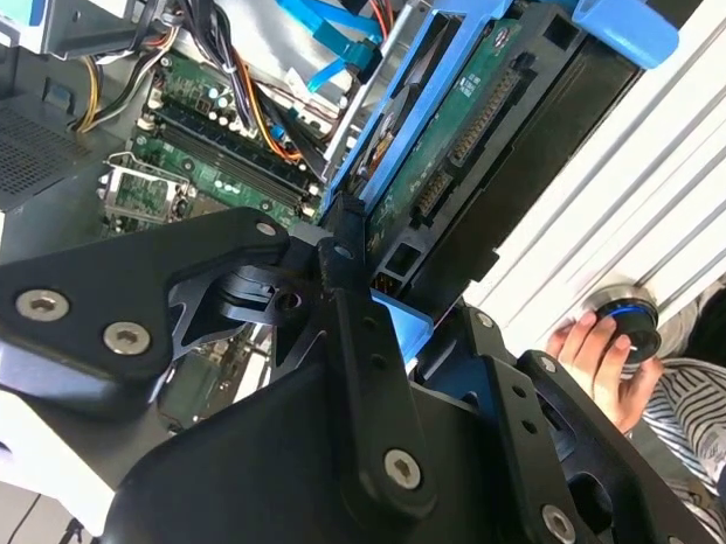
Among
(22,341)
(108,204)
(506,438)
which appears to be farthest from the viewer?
(108,204)

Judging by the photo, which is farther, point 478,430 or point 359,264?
point 359,264

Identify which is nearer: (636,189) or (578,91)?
(578,91)

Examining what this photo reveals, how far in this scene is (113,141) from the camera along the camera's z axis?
39.4 cm

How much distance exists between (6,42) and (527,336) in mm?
485

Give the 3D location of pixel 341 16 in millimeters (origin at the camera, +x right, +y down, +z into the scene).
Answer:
(-11, -134, 239)

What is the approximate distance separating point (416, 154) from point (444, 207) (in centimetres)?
2.6

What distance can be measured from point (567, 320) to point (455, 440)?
44.8cm

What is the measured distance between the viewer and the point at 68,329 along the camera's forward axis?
66 mm

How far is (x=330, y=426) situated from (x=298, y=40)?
35.7cm

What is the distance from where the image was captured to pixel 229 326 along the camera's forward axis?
10.9 cm

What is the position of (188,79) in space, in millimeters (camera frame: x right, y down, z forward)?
(-139, -154, 364)

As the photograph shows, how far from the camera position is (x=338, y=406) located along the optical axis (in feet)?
0.247

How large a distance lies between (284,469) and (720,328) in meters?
0.810

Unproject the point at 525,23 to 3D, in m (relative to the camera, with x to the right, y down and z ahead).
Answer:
(0.036, -0.056, 0.103)

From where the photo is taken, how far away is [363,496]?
0.061 metres

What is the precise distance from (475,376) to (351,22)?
0.704 ft

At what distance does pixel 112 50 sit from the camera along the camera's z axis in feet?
0.919

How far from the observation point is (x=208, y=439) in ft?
0.210

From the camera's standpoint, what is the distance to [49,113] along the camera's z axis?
14.91 inches

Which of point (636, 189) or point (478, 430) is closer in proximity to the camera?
point (478, 430)

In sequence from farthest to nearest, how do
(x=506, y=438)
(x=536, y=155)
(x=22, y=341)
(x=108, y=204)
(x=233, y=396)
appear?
1. (x=233, y=396)
2. (x=108, y=204)
3. (x=536, y=155)
4. (x=506, y=438)
5. (x=22, y=341)

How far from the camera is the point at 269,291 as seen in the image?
11.1cm
